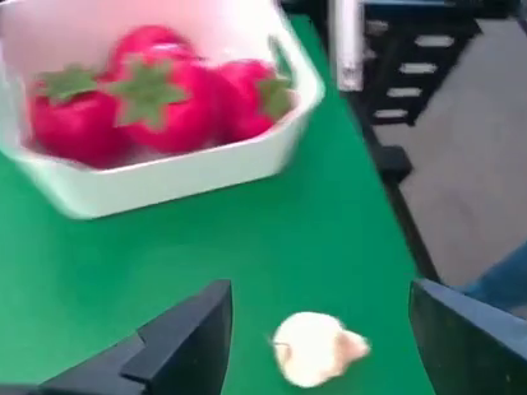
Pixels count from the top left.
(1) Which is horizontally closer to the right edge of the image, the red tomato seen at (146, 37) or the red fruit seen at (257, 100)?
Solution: the red fruit
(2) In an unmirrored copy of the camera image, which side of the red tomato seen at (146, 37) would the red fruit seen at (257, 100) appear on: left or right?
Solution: right
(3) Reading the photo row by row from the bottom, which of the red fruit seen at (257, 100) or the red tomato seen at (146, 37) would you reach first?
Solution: the red fruit
